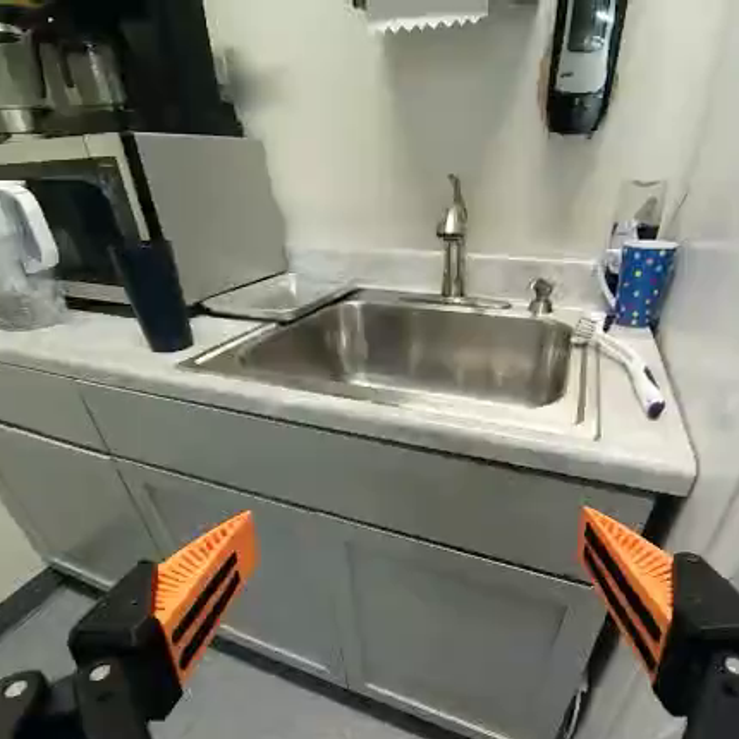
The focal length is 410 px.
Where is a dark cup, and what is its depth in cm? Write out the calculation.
Pixel: (145, 267)
Opposite edges: (139, 245), (167, 351)
Apparent size = √((167 - 139)² + (351 - 245)²) = 110 px
True size ≈ 16.2 cm
Distance = focal length × true size / apparent size = 410 × 16.2 / 110 = 60.4 cm
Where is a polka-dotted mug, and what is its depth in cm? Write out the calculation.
Pixel: (645, 258)
Opposite edges: (638, 241), (638, 325)
Apparent size = 325 - 241 = 84 px
True size ≈ 14.1 cm
Distance = focal length × true size / apparent size = 410 × 14.1 / 84 = 68.8 cm
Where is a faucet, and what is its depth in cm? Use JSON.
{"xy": [454, 222], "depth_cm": 81.6}
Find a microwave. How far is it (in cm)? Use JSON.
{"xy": [117, 193], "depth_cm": 70.1}
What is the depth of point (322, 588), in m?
0.750
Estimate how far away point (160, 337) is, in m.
0.662
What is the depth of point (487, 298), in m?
0.917
